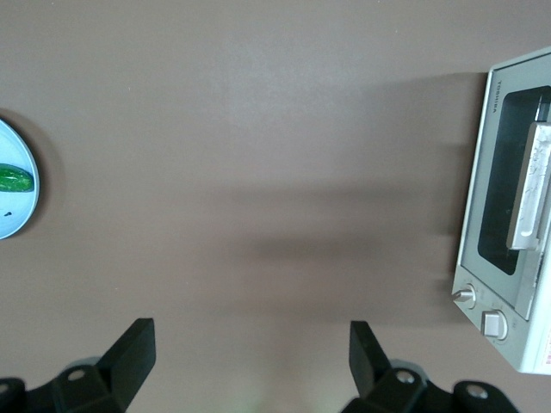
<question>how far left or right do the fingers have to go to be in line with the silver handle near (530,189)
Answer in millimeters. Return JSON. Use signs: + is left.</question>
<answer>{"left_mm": -269}</answer>
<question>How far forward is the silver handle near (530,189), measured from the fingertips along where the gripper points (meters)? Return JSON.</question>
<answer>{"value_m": 0.194}</answer>
